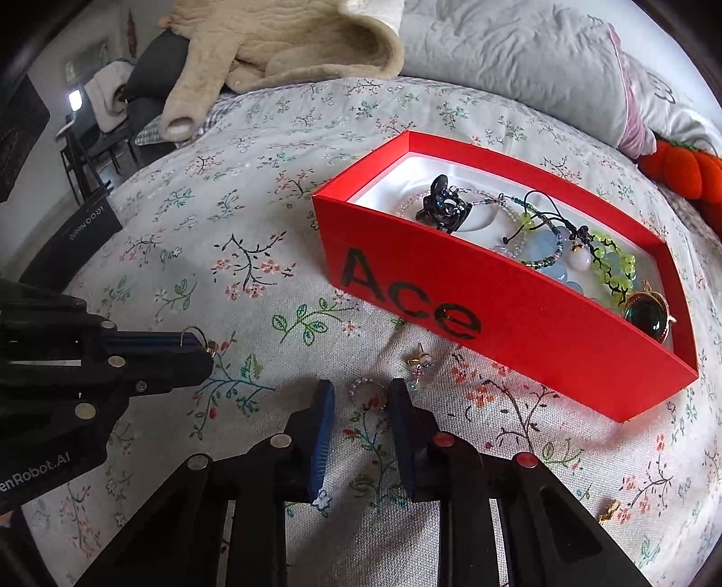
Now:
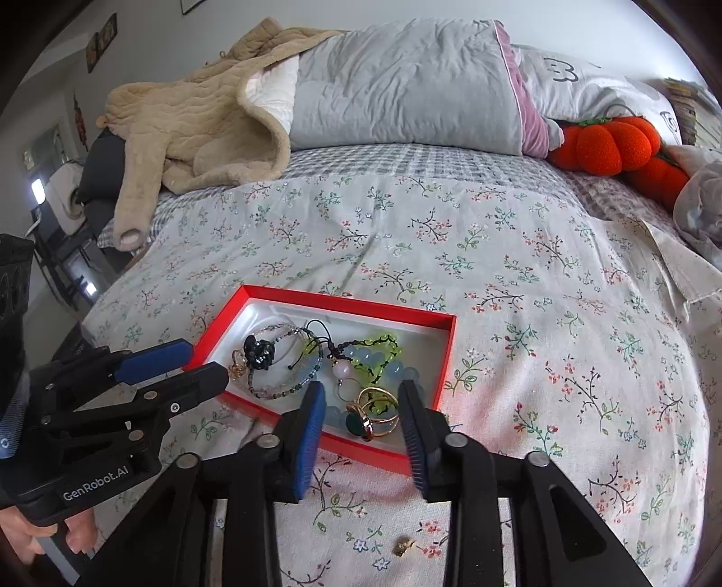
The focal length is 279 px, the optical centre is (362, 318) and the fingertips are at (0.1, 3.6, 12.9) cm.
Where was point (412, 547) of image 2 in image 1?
[617, 510]
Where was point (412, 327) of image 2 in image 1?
[627, 241]
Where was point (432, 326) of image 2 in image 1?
[644, 248]
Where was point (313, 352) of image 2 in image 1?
[540, 230]
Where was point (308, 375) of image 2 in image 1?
[556, 250]
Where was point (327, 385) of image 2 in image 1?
[570, 273]
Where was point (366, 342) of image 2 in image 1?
[595, 238]
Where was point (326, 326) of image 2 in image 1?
[553, 202]
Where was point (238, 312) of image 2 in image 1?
[397, 160]
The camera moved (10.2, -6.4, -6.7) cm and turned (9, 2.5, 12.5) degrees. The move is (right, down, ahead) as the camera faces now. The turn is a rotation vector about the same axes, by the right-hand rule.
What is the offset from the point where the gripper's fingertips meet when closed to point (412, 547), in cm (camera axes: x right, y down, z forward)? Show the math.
Same point in image 1: (617, 510)
Lens distortion: too large to triangulate
Depth by eye ≈ 12.3 cm
Right of the camera ≈ 3.0 cm
Down from the camera ≈ 13.7 cm
From the fingertips = (right, down, depth) - fingertips = (3.0, 13.7, 12.3) - (0.1, 3.6, 12.9) = (2.9, 10.1, -0.6) cm
Would closing now pinch that exact spot? no
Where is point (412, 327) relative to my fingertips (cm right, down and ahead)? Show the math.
Same point in image 1: (627, 241)
Lens distortion: too large to triangulate
Depth by eye ≈ 18.0 cm
Right of the camera = (x - centre x) × depth / focal length = (412 - 362) × 18.0 / 279 = 3.2 cm
Down from the camera = (y - centre y) × depth / focal length = (327 - 318) × 18.0 / 279 = 0.6 cm
From the fingertips = (right, down, depth) - fingertips = (3.2, 0.6, 18.0) - (0.1, 3.6, 12.9) = (3.1, -3.0, 5.1) cm
Would closing now pinch that exact spot? no
